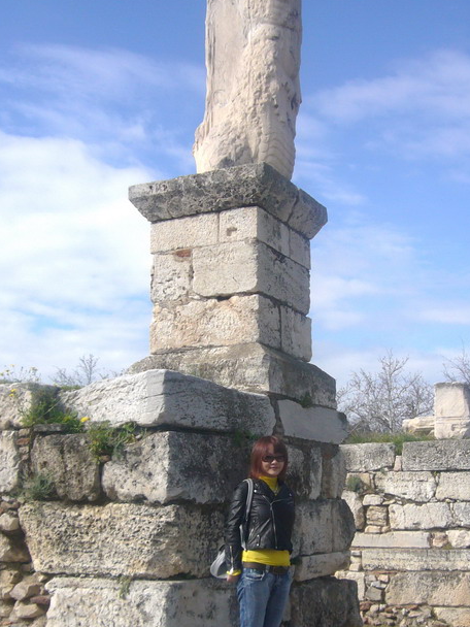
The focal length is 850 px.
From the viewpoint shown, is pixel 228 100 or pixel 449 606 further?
pixel 449 606

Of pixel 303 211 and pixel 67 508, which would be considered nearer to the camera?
pixel 67 508

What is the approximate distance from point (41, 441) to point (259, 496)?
1275 mm

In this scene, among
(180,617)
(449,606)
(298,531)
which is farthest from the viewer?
(449,606)

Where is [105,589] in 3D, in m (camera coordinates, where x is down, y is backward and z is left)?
(1.37, -4.10, 0.64)

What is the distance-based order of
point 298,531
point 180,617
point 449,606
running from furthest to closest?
point 449,606 → point 298,531 → point 180,617

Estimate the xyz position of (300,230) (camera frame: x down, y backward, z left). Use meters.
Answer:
(-0.57, -5.98, -0.46)

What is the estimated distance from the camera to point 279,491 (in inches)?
165

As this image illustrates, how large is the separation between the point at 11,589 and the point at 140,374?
1.40m

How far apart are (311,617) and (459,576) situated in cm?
521

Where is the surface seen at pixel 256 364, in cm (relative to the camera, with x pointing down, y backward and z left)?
(31, -515, -13)

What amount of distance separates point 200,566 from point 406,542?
6.72 meters

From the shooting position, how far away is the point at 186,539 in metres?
4.08

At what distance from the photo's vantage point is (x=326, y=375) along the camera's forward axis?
594 centimetres

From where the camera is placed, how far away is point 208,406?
4413 mm

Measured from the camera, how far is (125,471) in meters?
4.19

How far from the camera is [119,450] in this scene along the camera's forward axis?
4.22 metres

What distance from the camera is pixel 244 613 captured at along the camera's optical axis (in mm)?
4011

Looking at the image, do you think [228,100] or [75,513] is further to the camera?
[228,100]

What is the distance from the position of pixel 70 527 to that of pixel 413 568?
267 inches

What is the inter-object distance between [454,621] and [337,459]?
193 inches

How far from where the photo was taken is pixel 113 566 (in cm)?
413

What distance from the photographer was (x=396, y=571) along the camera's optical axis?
33.4ft
